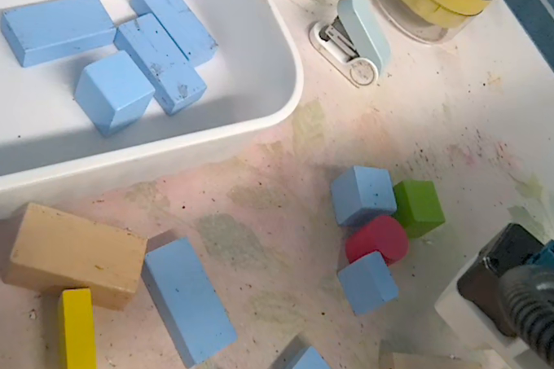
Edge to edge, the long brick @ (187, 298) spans 3.1 centimeters.
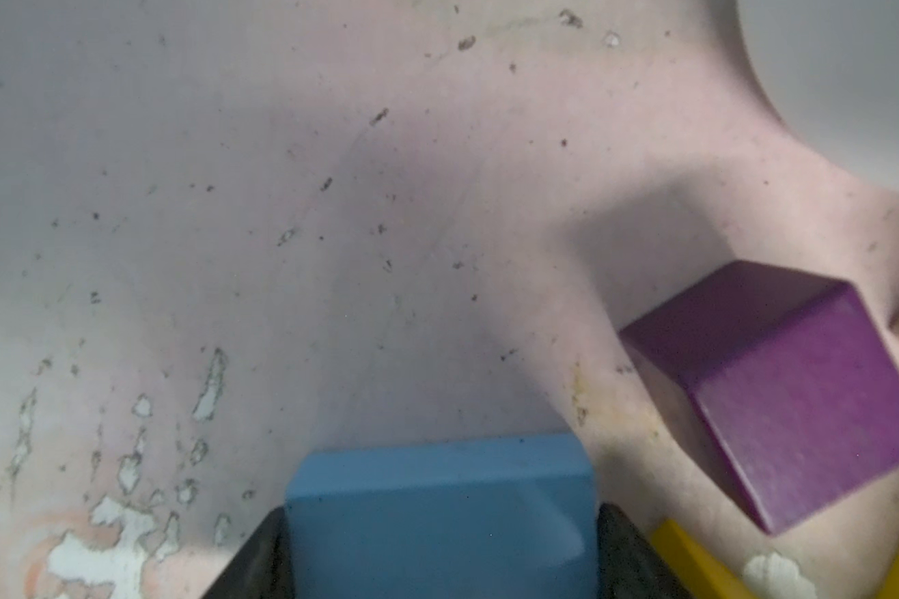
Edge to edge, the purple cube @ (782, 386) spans 3.0 centimeters.
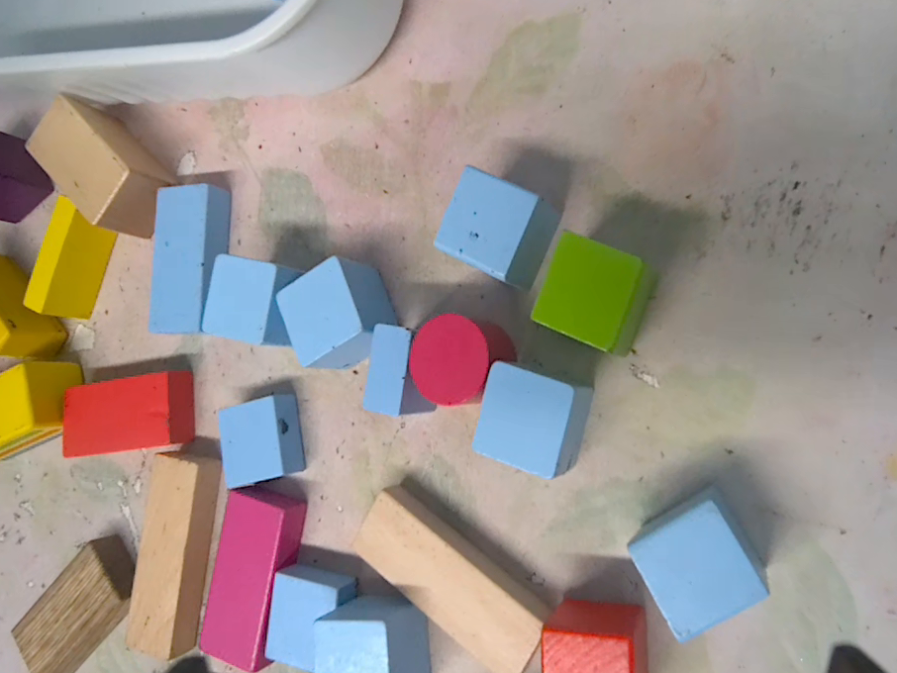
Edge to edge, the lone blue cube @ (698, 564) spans 3.0 centimeters.
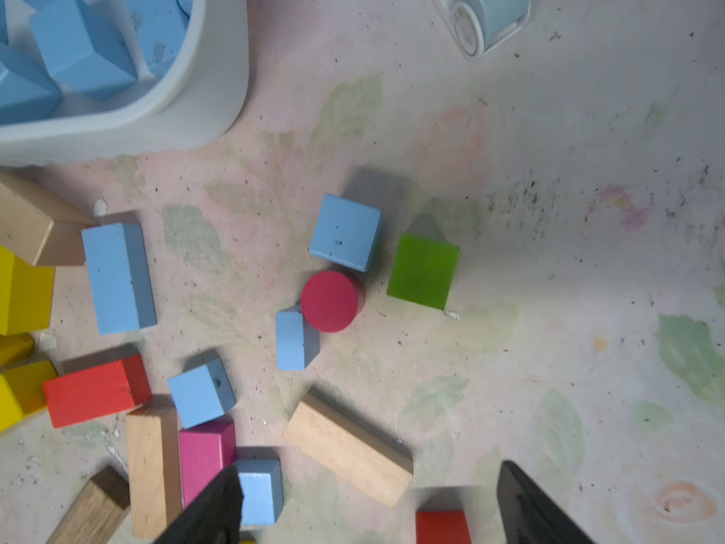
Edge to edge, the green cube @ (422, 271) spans 2.8 centimeters.
